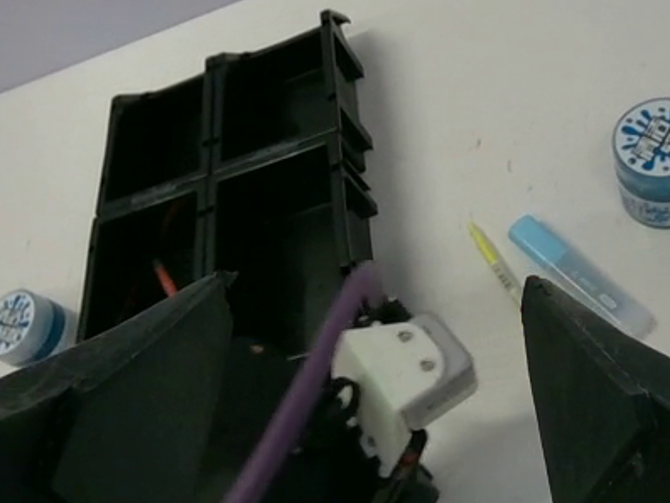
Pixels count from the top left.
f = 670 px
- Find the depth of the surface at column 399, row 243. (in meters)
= 0.545
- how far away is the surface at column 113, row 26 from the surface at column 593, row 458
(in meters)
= 0.846
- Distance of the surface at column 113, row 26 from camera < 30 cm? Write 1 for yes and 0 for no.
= 0
